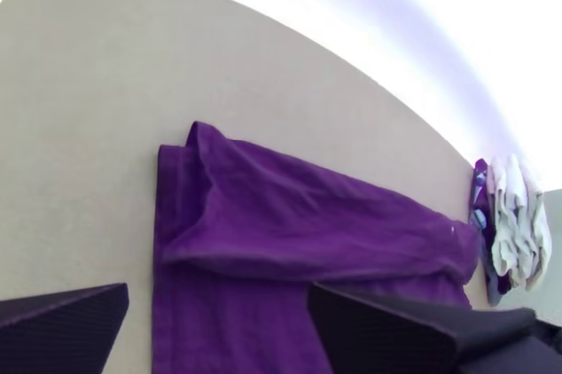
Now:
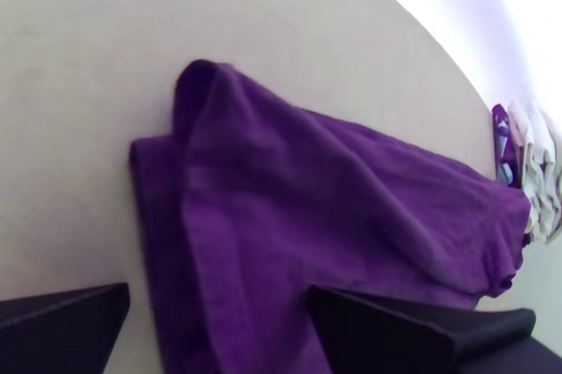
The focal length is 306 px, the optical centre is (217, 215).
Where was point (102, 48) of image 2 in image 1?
[151, 104]
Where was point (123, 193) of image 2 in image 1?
[152, 168]
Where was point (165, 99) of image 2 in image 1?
[177, 132]
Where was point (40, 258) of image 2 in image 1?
[109, 187]
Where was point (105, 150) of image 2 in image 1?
[147, 149]
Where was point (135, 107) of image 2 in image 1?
[163, 133]
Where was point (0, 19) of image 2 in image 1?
[104, 79]
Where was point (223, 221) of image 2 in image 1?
[192, 183]
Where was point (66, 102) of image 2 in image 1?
[133, 125]
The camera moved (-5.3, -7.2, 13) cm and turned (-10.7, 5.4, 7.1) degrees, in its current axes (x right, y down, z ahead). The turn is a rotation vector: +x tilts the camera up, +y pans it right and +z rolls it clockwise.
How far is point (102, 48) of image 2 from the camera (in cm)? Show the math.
In image 1: (151, 104)
Lens distortion: too large to triangulate
Depth by eye ≈ 11.1 cm
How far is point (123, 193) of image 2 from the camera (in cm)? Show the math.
In image 1: (152, 168)
Lens distortion: small
With the camera's turn undone = (152, 168) rotated by (10.7, -5.4, -7.1) degrees = (108, 116)
Shift in y = 116 - 193 = -77 px
Pixels from centre = 116 - 215 = -99 px
Depth = (focal length · move down - pixels from centre · move ahead) / shift = (306 · (-7.2) - (-99) · 13) / (-77) = (-2203.2 - (-1287)) / (-77) = -916.2 / (-77) = 11.9 cm
